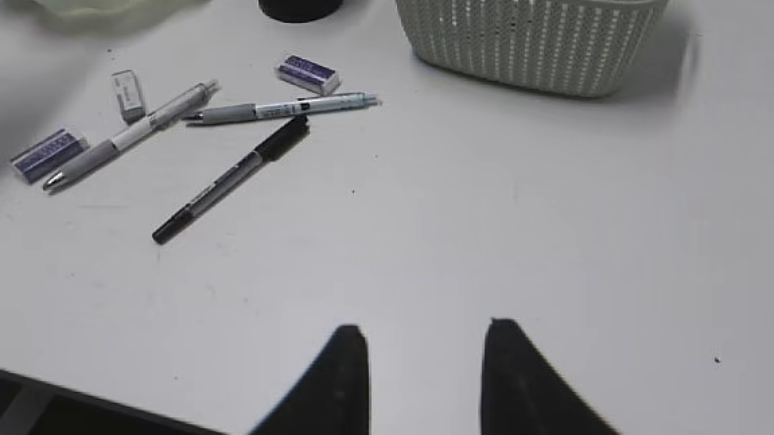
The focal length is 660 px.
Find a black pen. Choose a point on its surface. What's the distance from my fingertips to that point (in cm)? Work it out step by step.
Where the fingertips would meet: at (427, 376), depth ≈ 12.1 cm
Black pen: at (271, 151), depth ≈ 46.6 cm
Ahead = object depth − fingertip depth = 46.6 − 12.1 = 34.5 cm
Right of the fingertips ≈ -11.3 cm
Down from the fingertips ≈ -8.6 cm
Total distance = √(ahead² + right² + down²) = √(34.5² + (-11.3)² + (-8.6)²) = 37.3 cm
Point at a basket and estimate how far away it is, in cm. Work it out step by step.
Location: (540, 14)
Edge pixels: (401, 18), (658, 18)
Span in the image = 658 − 401 = 257 px
Actual span ≈ 18.3 cm
Distance from the camera = focal length × actual span ÷ span in the image = 660 × 18.3 ÷ 257 = 47.0 cm
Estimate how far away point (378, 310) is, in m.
0.390
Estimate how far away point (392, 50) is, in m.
0.539
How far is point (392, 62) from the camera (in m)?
0.529
